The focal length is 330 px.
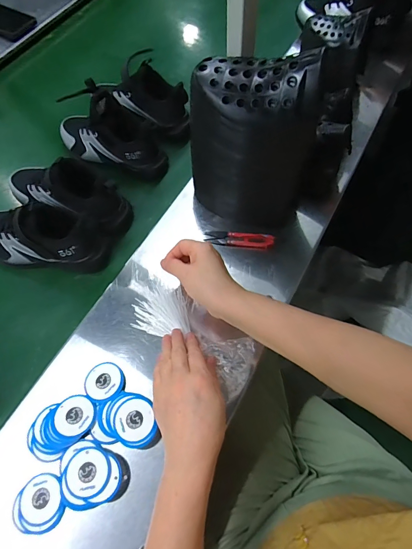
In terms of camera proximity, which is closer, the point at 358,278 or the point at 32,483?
the point at 32,483

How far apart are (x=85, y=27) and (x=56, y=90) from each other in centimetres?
23.9

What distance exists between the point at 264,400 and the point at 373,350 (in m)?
0.235

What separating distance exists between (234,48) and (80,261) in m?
0.348

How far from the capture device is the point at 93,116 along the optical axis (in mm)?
540

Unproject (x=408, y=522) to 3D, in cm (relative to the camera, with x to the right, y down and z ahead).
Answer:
(15.6, 19.1, 25.7)

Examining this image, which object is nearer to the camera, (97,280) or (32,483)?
(32,483)

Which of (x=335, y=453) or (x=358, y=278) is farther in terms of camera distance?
(x=358, y=278)

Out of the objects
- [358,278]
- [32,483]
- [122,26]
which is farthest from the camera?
[358,278]

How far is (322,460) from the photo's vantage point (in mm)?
480

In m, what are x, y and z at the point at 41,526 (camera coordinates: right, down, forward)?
(-0.175, 0.268, 0.353)

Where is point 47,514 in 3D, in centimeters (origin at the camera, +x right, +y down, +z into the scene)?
(-17.1, 25.8, 35.7)

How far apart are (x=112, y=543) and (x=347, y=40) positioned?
31.28 inches

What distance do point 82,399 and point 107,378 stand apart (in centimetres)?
3.7

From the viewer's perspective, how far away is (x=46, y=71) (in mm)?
757

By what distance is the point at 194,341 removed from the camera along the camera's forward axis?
0.411 meters

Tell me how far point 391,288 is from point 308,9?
783 millimetres

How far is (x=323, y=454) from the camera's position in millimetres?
485

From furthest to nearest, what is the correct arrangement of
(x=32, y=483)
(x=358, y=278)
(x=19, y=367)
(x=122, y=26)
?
(x=358, y=278)
(x=122, y=26)
(x=19, y=367)
(x=32, y=483)

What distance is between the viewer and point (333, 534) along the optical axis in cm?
30.2

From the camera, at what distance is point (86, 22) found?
848mm

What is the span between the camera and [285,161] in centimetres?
41.1

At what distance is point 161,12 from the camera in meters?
0.861
